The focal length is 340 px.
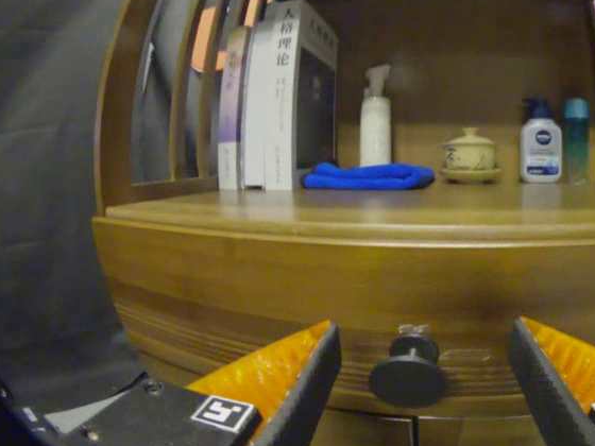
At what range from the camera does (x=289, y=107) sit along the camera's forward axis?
1.235ft

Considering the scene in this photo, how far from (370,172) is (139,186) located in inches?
9.91

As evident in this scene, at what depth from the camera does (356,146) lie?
1.691 ft

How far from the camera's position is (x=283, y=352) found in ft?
0.43

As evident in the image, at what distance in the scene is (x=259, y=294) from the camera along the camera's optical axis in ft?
0.65

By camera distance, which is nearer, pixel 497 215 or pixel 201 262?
pixel 497 215

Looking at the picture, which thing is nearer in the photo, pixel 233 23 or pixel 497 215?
pixel 497 215

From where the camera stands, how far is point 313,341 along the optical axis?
141 millimetres

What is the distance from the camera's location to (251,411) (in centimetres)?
8.4

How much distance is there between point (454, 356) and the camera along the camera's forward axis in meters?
0.16

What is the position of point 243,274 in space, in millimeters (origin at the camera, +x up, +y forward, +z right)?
(-34, 199, -33)

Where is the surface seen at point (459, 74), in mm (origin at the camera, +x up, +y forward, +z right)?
(258, 425, 228)

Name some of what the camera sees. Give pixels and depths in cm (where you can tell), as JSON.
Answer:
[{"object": "white spray bottle", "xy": [375, 120], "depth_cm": 45.5}, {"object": "folded blue cloth", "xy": [369, 176], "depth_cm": 37.0}, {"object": "wooden countertop", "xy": [483, 213]}, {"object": "dark blue cap", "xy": [539, 109], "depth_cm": 35.9}]

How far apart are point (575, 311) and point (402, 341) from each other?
93 millimetres

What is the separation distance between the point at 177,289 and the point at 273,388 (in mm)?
144

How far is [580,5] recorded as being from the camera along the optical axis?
0.30 meters

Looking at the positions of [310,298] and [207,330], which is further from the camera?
[207,330]

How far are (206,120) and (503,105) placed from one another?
41.8cm
